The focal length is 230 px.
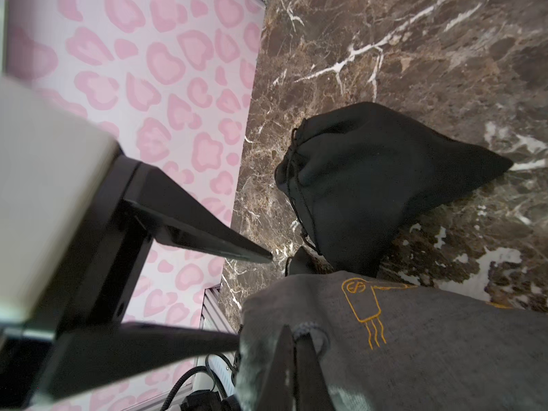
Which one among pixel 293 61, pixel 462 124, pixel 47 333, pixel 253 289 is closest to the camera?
pixel 47 333

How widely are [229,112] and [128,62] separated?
214mm

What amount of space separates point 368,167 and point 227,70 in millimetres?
499

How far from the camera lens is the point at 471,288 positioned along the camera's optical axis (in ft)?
0.62

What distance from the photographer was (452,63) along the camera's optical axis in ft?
0.70

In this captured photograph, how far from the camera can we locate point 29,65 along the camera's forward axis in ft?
1.33

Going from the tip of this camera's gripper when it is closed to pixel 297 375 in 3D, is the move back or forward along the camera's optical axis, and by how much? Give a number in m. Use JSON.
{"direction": "back", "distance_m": 0.026}

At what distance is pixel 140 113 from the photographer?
1.634 feet

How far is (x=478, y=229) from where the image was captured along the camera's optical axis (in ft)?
0.62

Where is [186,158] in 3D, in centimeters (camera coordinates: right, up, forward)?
(-20.6, 10.5, 56.6)

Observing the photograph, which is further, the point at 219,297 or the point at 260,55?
the point at 219,297

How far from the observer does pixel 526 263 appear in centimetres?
16.4

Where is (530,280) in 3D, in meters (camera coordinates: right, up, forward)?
(0.198, -0.054, 0.161)

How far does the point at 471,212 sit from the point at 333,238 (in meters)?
0.13

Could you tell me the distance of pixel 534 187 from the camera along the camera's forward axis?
0.534 feet

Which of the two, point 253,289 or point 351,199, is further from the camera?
point 253,289

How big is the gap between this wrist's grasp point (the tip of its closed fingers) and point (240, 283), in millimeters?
444

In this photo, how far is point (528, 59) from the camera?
0.17 m

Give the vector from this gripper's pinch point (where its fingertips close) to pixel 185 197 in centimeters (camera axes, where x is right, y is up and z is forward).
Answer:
(-5.1, 5.5, 2.2)

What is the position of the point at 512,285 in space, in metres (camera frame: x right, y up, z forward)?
(0.192, -0.060, 0.169)

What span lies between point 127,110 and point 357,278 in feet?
1.71

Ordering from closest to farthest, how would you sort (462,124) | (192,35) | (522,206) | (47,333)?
(47,333)
(522,206)
(462,124)
(192,35)

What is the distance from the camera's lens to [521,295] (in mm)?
165

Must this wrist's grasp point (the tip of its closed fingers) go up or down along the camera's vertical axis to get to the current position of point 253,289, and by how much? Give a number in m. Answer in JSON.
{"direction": "down", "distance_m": 0.109}

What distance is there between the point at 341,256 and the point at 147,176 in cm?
18.0

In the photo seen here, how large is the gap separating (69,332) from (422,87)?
0.32 meters
